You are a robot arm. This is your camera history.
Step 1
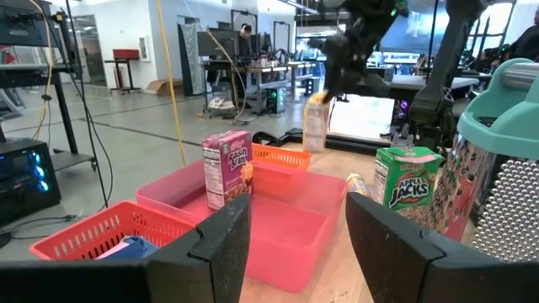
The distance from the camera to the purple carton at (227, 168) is 0.40 metres.
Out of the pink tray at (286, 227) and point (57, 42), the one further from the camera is point (57, 42).
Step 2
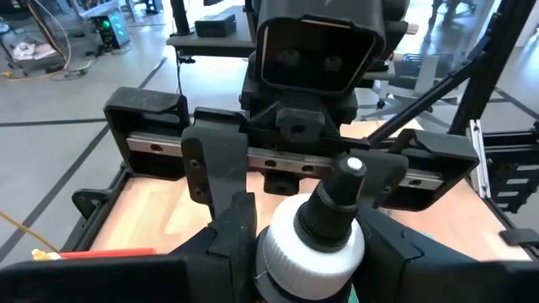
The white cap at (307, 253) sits 0.07 metres from the camera.
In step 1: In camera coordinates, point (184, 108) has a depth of 5.05 metres.
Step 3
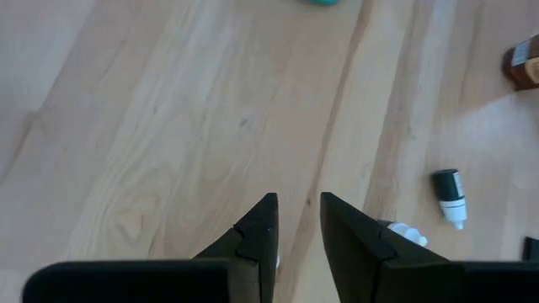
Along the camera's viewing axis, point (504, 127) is 0.26 metres out.
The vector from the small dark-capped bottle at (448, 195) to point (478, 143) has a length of 0.07 metres.
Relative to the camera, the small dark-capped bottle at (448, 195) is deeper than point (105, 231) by 0.05 metres.
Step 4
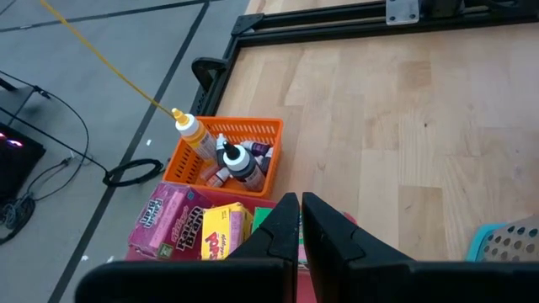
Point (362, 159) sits 0.37 metres from the camera.
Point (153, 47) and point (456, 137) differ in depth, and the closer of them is point (456, 137).
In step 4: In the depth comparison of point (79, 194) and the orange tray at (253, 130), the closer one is the orange tray at (253, 130).
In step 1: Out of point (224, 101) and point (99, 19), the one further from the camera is point (99, 19).
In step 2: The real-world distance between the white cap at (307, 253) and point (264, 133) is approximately 0.08 metres.
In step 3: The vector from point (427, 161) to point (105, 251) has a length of 0.26 metres.
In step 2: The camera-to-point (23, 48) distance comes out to 3.29 metres.
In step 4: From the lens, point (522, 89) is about 0.35 metres away.
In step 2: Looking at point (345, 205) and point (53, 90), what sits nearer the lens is point (345, 205).
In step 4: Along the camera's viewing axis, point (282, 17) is 0.54 metres out.
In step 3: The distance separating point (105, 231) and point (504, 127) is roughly 0.35 metres.
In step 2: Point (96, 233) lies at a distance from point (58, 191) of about 1.63 metres.
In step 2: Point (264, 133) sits 0.14 metres from the camera.
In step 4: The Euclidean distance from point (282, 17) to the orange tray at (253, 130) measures 0.28 metres.
